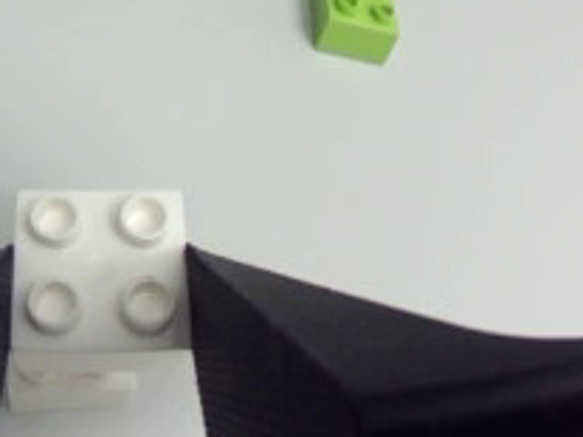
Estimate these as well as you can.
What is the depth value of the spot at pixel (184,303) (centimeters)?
10.9 cm.
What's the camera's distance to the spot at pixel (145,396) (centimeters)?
17.0 cm.
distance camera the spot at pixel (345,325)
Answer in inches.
2.6 in.
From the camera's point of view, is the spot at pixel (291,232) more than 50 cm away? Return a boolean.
False
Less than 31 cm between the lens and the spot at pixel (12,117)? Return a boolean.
True
